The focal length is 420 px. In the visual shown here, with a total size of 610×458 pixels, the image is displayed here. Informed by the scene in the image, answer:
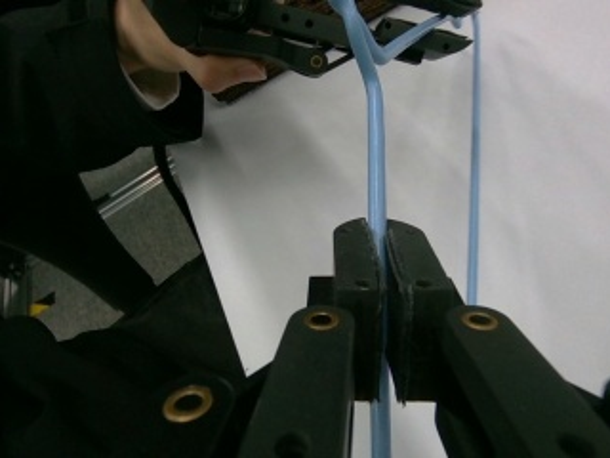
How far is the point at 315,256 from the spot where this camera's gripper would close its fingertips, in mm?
144

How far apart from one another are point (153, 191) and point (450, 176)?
130.9 cm

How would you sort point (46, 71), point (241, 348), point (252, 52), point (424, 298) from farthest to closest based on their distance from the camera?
point (46, 71) > point (241, 348) > point (252, 52) > point (424, 298)

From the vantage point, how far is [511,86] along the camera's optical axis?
10.46 inches

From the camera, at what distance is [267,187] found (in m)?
0.30

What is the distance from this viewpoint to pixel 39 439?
27.6cm

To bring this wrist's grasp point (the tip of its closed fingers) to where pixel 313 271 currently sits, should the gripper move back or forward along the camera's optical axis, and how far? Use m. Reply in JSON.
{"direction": "forward", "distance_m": 0.139}

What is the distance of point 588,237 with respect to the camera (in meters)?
0.20

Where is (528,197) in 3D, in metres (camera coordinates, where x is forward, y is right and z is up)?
(0.221, 0.125, 0.018)

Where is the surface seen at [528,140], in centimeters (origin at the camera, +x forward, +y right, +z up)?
(24.0, 13.6, 5.4)

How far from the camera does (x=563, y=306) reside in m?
0.19

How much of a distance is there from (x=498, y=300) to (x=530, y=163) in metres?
0.09

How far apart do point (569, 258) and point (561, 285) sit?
1.5 centimetres

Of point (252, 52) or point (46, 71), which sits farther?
point (46, 71)

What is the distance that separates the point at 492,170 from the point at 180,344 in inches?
12.23

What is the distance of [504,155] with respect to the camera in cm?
24.1

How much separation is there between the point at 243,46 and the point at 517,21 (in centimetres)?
23.0

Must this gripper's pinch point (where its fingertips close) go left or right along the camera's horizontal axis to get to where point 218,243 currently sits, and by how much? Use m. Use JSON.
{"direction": "left", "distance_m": 0.077}

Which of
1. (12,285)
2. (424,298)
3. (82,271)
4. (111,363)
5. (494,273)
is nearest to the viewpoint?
(424,298)

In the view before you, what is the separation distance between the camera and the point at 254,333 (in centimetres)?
24.3

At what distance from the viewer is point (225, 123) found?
1.173ft

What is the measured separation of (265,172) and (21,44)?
0.534 ft

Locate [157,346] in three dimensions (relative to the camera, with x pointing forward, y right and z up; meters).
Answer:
(0.400, -0.137, -0.110)

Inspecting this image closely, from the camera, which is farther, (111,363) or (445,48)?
(111,363)

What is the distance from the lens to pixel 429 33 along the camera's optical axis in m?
0.19

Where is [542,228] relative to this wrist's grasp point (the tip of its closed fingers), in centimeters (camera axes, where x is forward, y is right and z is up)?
(9.9, 10.8, 0.7)

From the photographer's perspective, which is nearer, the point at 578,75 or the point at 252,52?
the point at 252,52
